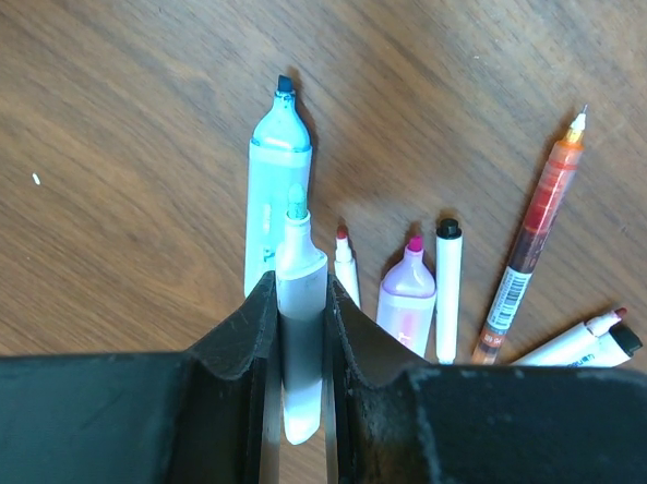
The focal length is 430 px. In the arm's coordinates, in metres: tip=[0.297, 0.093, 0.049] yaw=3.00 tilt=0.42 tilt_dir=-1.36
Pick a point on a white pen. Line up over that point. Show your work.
White pen: pixel (448, 236)
Where the gripper would land: (317, 227)
Error right in the image ≈ 0.053 m
Error up in the image ≈ 0.005 m (as if seen from straight overhead; perspective puts the point's pixel below the landing spot)
Image right, in the arm's axes = (cos(yaw), sin(yaw)) = (cos(3.00), sin(3.00)) = (-0.990, 0.141)
Image up, in the arm's axes = (-sin(yaw), cos(yaw)) = (-0.141, -0.990)
Move = error right × image right + error up × image up = 0.053 × (-0.990, 0.141) + 0.005 × (-0.141, -0.990) = (-0.053, 0.003) m
Goal = tip + move = (0.297, 0.093) + (-0.053, 0.003) = (0.244, 0.096) m
Length of the move = √((-0.053)² + 0.003²) = 0.053 m
Lined up already (within 0.02 m)? 0.053 ≥ 0.02, so no
